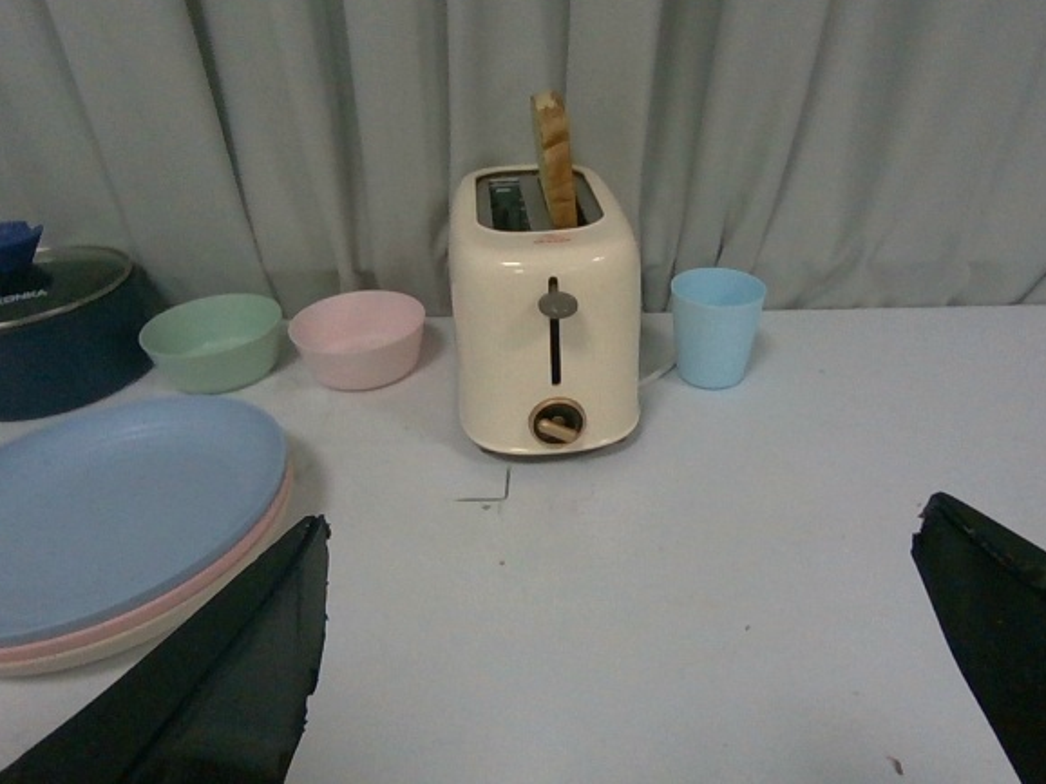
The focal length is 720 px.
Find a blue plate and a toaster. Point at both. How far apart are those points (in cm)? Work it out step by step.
Blue plate: at (105, 507), depth ≈ 48.6 cm
Toaster: at (547, 308), depth ≈ 44.3 cm
Offset across the image ≈ 32.7 cm
Depth offset = 48.6 - 44.3 = 4.3 cm
Distance = sqrt(offset across the image^2 + depth offset^2) = sqrt(32.7^2 + 4.3^2) = 33.0 cm
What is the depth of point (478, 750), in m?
0.337
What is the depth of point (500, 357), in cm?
48.0
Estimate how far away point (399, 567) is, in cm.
43.7
